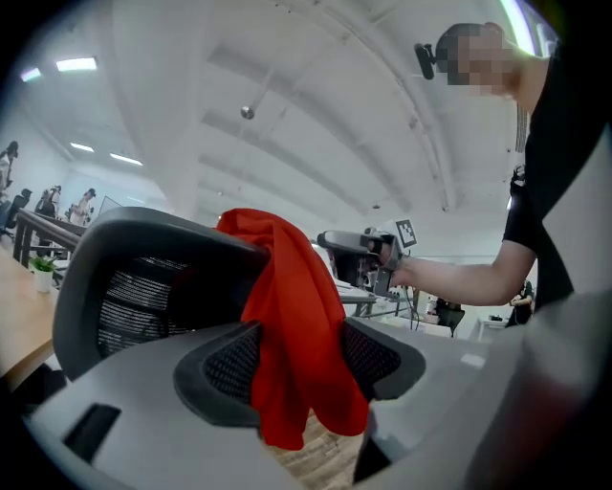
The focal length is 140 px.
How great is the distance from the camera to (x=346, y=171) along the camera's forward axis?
3510mm

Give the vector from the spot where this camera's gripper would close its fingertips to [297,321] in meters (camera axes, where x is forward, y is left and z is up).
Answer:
(-0.019, 0.013, 0.003)

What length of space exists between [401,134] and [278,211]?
5.062 meters

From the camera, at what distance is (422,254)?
4214mm

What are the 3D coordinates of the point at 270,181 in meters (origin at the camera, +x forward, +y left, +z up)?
(4.439, 1.160, 2.109)

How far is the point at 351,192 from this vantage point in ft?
14.345

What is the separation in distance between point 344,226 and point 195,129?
19.511 ft

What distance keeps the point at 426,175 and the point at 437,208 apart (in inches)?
61.86

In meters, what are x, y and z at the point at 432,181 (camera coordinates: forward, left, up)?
(2.590, -2.984, 1.515)

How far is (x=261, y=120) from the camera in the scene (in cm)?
234.1

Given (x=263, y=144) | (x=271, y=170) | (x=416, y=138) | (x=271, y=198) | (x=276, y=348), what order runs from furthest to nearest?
1. (x=271, y=198)
2. (x=271, y=170)
3. (x=263, y=144)
4. (x=416, y=138)
5. (x=276, y=348)

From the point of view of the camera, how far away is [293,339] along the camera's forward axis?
0.087m

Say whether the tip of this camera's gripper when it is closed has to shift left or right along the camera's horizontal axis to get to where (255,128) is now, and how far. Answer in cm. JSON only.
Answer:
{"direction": "left", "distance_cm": 109.6}

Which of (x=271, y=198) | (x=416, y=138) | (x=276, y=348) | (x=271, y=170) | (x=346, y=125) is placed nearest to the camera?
(x=276, y=348)

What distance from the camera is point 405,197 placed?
3697 millimetres

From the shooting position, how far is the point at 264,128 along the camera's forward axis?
256.9 cm

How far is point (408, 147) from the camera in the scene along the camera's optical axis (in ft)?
7.069

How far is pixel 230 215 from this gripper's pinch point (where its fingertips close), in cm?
13.9

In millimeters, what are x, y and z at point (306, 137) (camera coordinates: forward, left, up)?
(2694, -19, 2337)

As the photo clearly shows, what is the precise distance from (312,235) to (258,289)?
6833mm

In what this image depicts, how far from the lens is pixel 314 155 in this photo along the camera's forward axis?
319.8 centimetres

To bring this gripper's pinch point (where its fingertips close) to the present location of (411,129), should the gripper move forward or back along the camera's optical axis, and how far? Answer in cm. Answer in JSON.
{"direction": "forward", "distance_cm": 146.1}

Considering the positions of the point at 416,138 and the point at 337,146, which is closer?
the point at 416,138

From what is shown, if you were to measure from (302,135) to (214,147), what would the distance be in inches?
95.40

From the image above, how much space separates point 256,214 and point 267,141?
3792mm

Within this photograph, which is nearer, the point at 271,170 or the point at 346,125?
the point at 346,125

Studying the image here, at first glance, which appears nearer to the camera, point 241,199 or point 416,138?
point 416,138
